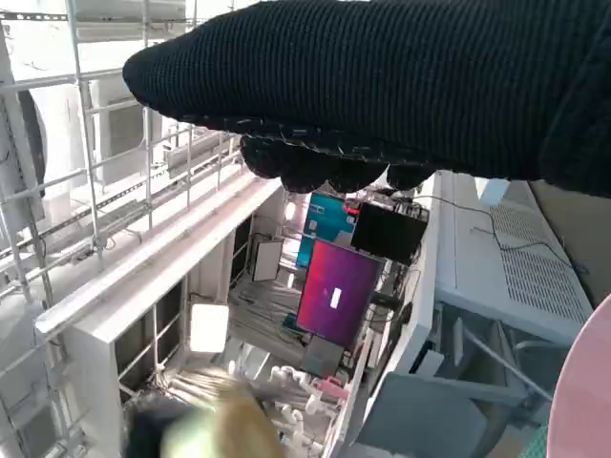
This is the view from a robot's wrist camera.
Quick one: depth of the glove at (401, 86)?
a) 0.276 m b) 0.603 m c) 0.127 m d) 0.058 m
d
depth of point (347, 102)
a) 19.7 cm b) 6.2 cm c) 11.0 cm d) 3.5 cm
b
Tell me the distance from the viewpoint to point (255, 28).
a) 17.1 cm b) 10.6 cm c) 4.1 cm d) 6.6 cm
d
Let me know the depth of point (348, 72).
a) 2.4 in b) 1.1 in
a
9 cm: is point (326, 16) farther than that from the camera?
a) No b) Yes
a
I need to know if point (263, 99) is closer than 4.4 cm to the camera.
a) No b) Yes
a
